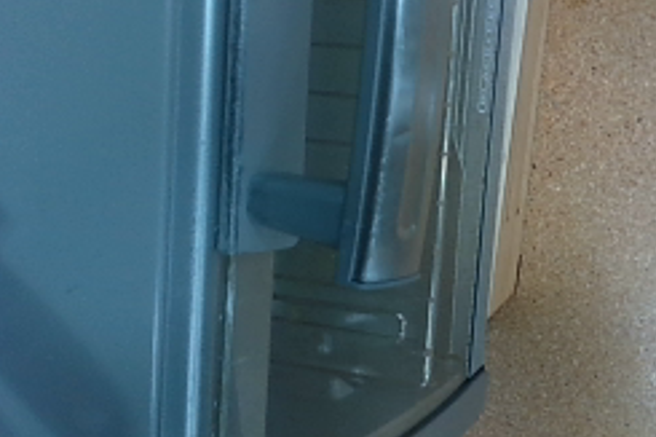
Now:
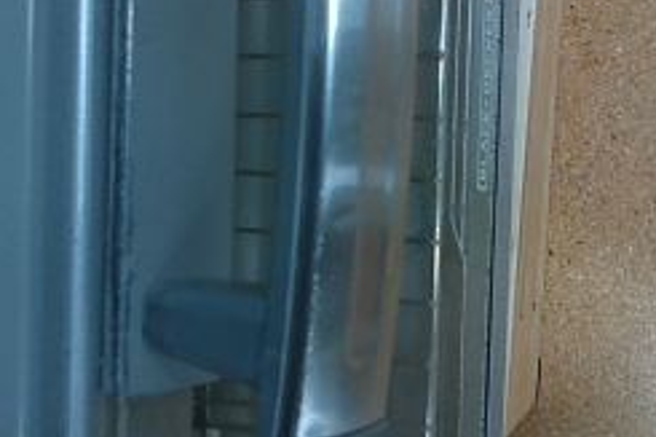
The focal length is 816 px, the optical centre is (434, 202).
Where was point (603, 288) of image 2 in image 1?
[577, 198]
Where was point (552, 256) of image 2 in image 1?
[535, 169]
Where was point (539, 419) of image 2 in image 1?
[516, 306]
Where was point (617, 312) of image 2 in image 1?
[587, 219]
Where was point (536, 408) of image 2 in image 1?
[514, 297]
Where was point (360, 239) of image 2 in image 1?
[410, 150]
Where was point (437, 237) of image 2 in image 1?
[445, 150]
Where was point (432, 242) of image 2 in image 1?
[440, 154]
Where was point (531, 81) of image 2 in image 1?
[526, 20]
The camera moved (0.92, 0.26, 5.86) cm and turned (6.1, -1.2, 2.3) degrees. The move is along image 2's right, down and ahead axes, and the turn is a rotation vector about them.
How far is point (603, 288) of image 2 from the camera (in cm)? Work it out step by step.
Match in image 1: (577, 198)
Lens distortion: small
Without the rotation = (577, 198) rotated by (-6.1, 1.2, -2.3) degrees = (597, 279)
Disparity in y = 279 - 288 = -9 px, too small to triangulate
Depth by eye ≈ 35.5 cm
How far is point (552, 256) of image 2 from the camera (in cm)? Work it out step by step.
Match in image 1: (535, 169)
Lens distortion: small
Without the rotation = (535, 169) rotated by (-6.1, 1.2, -2.3) degrees = (553, 252)
Disparity in y = 252 - 256 = -4 px, too small to triangulate
Depth by eye ≈ 36.2 cm
